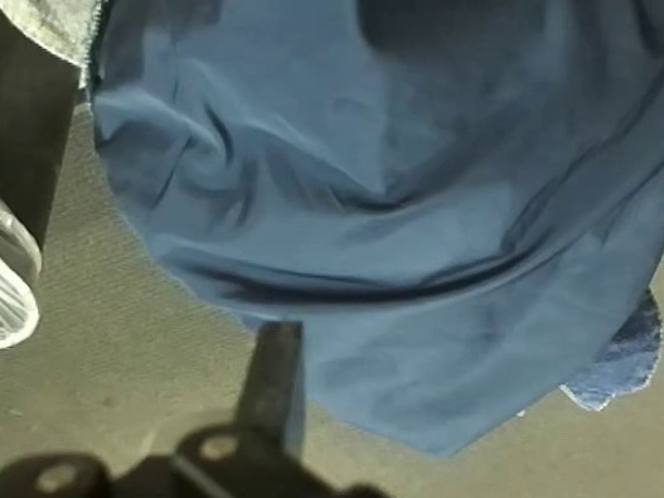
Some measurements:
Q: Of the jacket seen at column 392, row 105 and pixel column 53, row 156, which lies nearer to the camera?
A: Closer: the jacket seen at column 392, row 105
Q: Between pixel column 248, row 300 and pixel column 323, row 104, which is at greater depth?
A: Pixel column 248, row 300 is more distant.
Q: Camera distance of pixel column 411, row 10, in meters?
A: Looks like 0.30 metres.
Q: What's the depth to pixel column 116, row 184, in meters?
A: Its depth is about 0.36 metres.
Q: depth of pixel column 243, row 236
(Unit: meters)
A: About 0.33 metres.
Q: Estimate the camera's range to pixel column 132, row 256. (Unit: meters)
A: About 1.70 metres from the camera.
